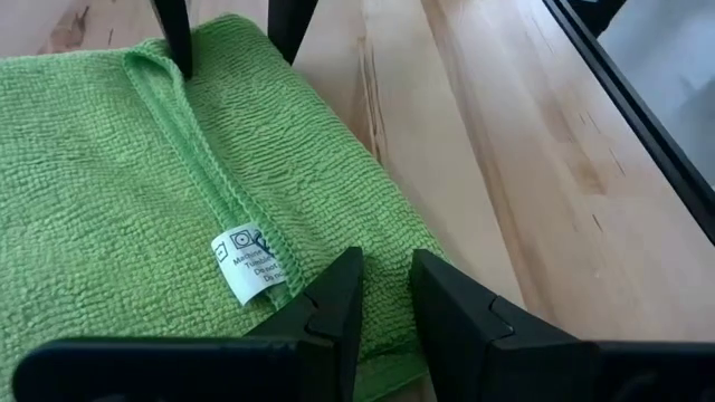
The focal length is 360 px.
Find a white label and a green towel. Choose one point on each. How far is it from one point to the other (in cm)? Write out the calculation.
White label: pixel (249, 266), depth ≈ 10.3 cm
Green towel: pixel (152, 160), depth ≈ 12.3 cm
Offset in the image plane ≈ 5.2 cm
Depth offset = 12.3 - 10.3 = 2.0 cm
Total distance = √(offset in the image plane² + depth offset²) = √(5.2² + 2.0²) = 5.6 cm
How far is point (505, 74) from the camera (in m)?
0.186
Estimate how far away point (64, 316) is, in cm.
9.2
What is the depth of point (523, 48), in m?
0.202
